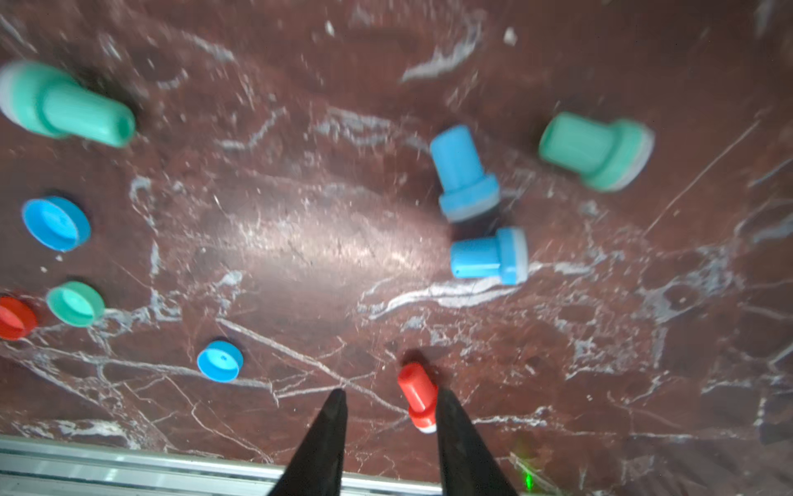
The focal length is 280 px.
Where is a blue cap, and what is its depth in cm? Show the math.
Position in the image: (219, 360)
Endpoints: (206, 347), (236, 377)
Apparent span = √((236 − 206)² + (377 − 347)²) = 42 px
Physical span ≈ 2.7 cm
Depth = focal length × physical span ÷ apparent span = 280 × 2.7 ÷ 42 = 18.0 cm
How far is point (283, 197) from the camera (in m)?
0.15
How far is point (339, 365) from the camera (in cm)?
19.0
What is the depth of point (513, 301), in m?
0.17
